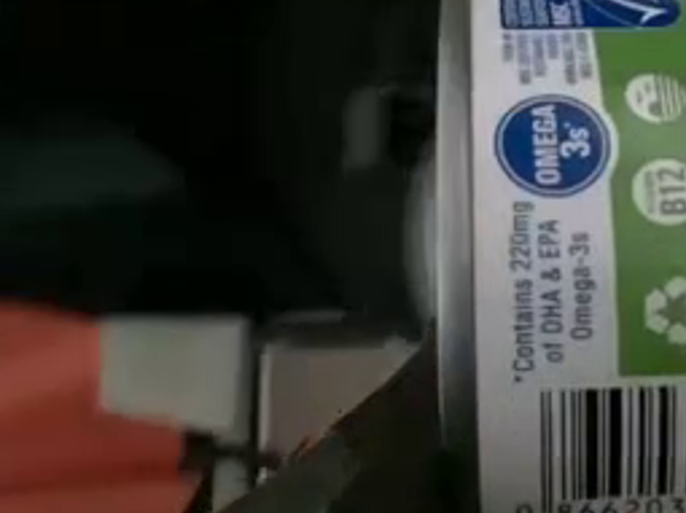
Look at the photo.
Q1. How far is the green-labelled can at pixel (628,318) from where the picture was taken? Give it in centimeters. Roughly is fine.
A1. Its depth is about 7 cm.

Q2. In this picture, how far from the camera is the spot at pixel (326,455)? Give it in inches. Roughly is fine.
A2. Looks like 3 in.

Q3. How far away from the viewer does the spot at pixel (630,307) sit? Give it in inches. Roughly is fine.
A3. That's 3 in.

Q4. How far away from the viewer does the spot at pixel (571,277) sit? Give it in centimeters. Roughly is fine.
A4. I'd estimate 8 cm.

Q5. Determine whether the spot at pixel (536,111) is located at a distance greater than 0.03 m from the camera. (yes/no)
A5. Yes

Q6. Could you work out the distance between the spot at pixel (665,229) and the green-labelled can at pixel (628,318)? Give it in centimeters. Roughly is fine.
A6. About 1 cm.

